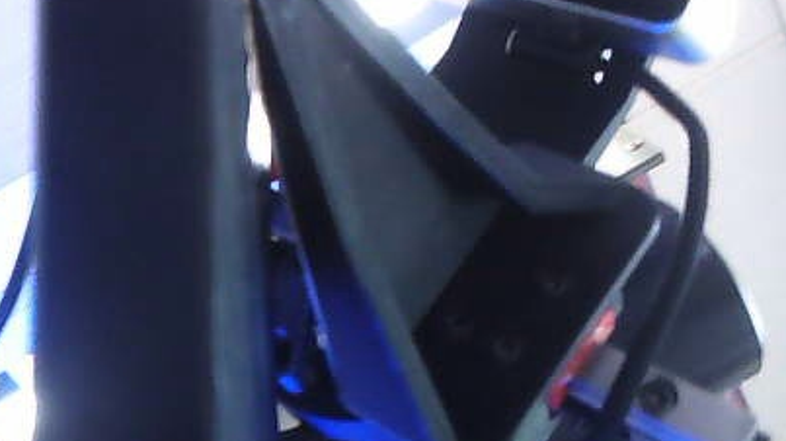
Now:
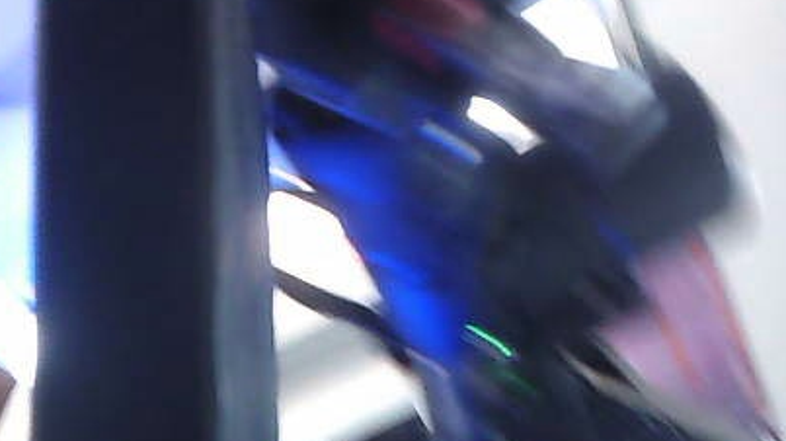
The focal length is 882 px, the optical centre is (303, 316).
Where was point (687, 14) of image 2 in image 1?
hidden
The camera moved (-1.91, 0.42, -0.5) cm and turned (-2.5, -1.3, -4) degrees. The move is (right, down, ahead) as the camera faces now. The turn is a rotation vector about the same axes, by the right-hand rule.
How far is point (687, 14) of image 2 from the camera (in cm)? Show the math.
Match in image 1: hidden, so can't triangulate
Depth by eye ≈ 371.4 cm
